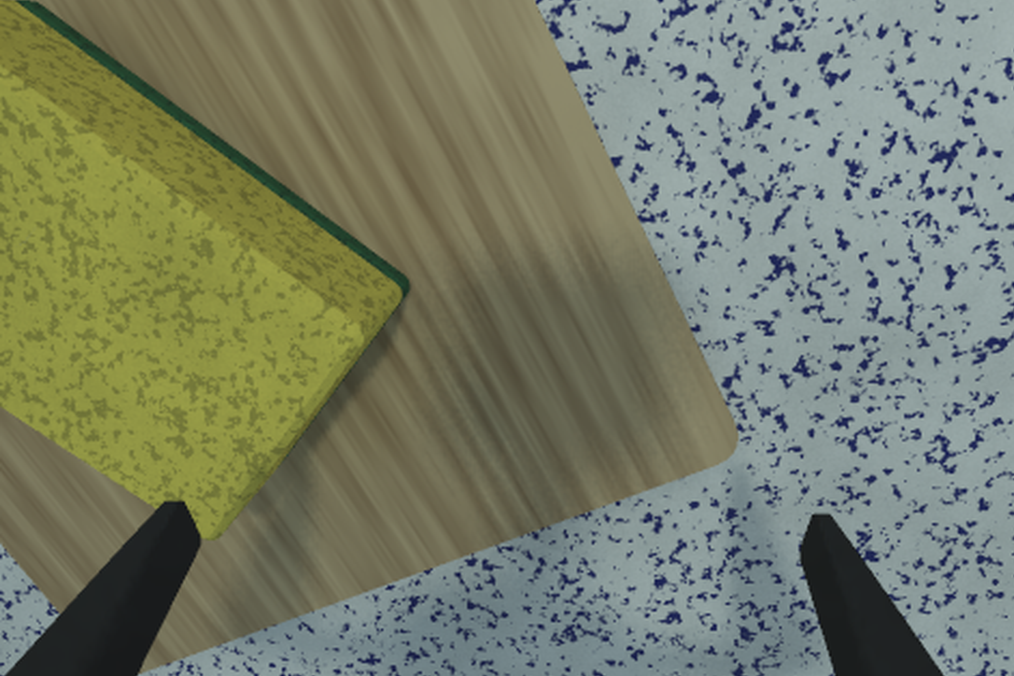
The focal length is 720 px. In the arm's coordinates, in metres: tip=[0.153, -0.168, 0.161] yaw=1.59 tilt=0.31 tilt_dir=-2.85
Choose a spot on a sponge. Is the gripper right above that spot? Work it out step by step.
Sponge: pixel (162, 283)
Going straight down, the gripper lands at: (544, 354)
Gap right in the picture ~ -0.076 m
Gap up in the picture ~ 0.028 m
Picture right, in the arm's axes = (cos(yaw), sin(yaw)) = (cos(1.59), sin(1.59)) = (-0.019, 1.000)
Picture up, in the arm's axes = (-sin(yaw), cos(yaw)) = (-1.000, -0.019)
Move = gap right * picture right + gap up * picture up = -0.076 * (-0.019, 1.000) + 0.028 * (-1.000, -0.019) = (-0.027, -0.077) m
New position = tip + move = (0.153, -0.168) + (-0.027, -0.077) = (0.126, -0.245) m
Distance to move = sqrt((-0.027)**2 + (-0.077)**2) = 0.082 m
Lined up (within 0.02 m)? 0.082 >= 0.02, so no
